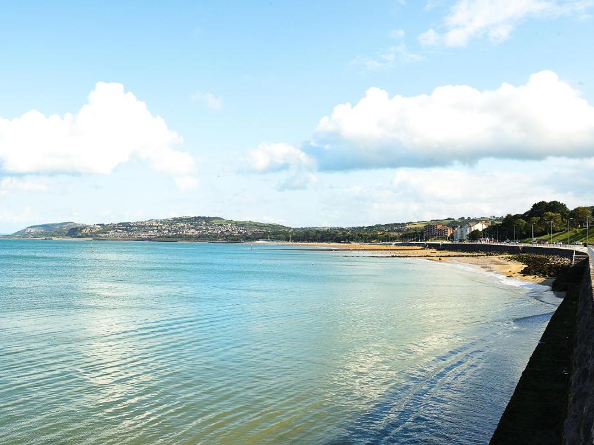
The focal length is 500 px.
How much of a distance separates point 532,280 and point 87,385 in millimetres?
45954

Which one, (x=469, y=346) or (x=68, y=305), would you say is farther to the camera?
(x=68, y=305)

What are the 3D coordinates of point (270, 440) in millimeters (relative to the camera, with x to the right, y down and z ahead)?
(-552, 4598, 10585)

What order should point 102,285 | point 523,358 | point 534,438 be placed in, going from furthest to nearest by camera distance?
point 102,285 → point 523,358 → point 534,438

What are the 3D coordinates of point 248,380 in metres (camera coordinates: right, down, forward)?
(-1.43, 4.69, 14.81)

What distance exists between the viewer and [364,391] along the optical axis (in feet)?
45.8

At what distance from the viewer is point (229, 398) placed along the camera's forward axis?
43.3 feet

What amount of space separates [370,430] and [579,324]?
7.73 m

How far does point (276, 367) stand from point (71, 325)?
13.4 m

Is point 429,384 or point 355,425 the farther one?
point 429,384

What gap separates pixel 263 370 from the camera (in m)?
16.1

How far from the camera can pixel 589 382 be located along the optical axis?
7747 mm

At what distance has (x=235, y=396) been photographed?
43.8 feet

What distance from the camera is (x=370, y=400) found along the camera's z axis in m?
13.2

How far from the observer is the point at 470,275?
2453 inches

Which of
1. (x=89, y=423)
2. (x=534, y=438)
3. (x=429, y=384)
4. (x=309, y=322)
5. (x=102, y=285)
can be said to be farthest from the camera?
(x=102, y=285)

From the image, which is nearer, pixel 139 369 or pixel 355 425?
pixel 355 425

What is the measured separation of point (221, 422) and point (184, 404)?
1.66 meters

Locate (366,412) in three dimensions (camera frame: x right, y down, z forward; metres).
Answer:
(1.69, 4.66, 12.31)

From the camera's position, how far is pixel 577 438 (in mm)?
6818

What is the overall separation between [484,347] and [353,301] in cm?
1669

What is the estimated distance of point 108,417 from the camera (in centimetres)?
1179

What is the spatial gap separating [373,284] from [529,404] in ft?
134
